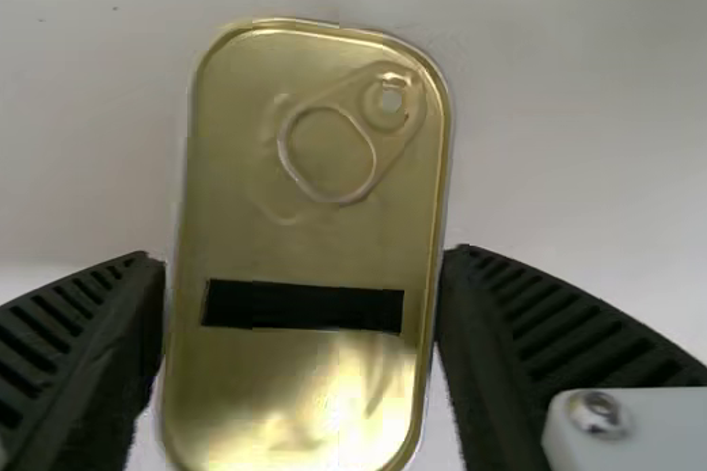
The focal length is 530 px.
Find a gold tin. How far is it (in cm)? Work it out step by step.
Location: (304, 250)
Opposite edges: (175, 251), (437, 276)
Size in pixels = √((437 - 175)² + (276 - 251)²) = 263 px
Real size ≈ 5.6 cm
Distance = focal length × real size / size in pixels = 530 × 5.6 / 263 = 11.3 cm
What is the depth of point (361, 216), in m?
0.114
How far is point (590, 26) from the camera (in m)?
0.163
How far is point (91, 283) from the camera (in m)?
0.107
